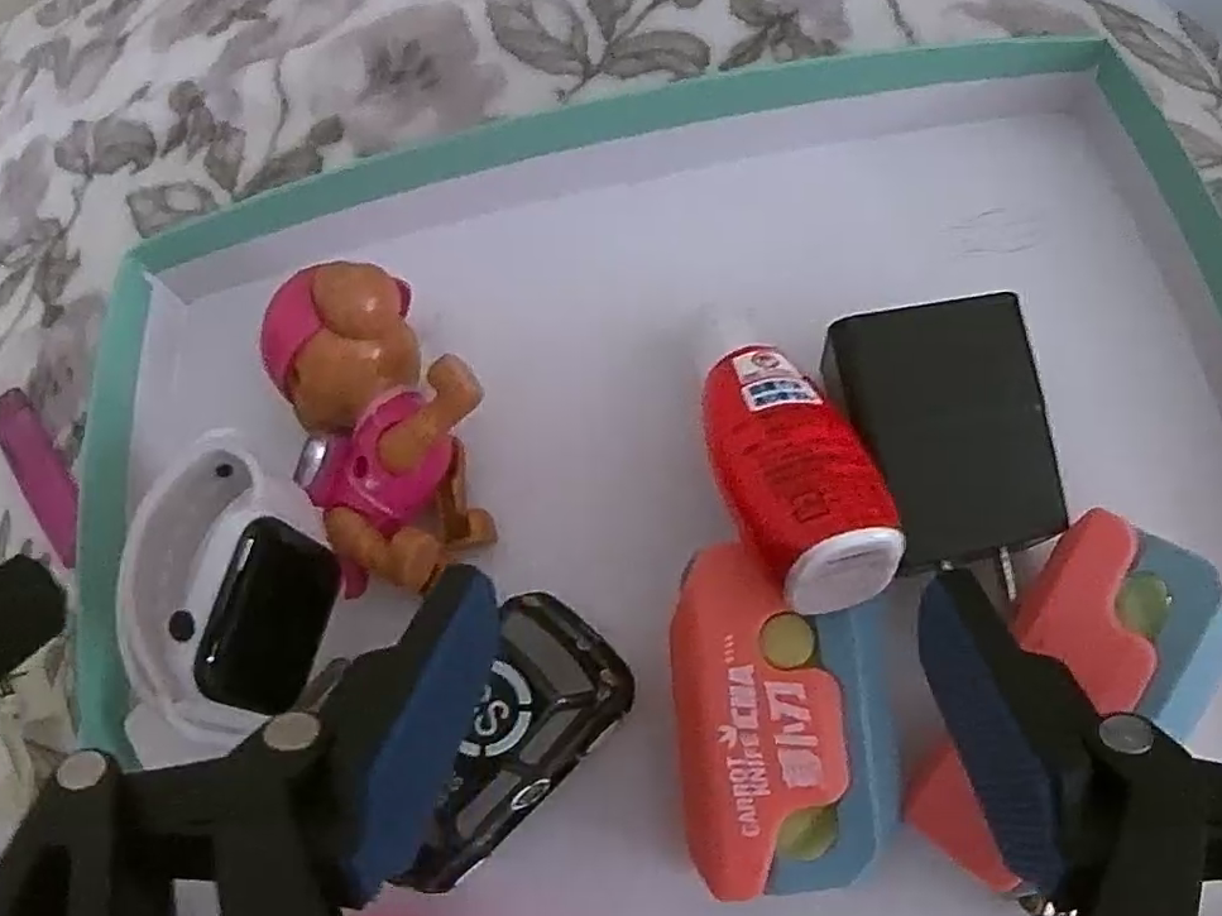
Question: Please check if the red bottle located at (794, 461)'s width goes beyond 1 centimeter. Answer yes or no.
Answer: yes

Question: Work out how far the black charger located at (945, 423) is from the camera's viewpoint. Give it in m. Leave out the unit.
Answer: 0.143

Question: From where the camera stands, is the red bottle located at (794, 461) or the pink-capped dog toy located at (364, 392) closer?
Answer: red bottle

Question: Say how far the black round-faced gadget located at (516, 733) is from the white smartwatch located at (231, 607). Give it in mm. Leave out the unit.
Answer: 58

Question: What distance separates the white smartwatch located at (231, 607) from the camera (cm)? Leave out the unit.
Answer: 12.1

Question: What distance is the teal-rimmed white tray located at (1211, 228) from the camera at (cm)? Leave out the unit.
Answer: 16.2

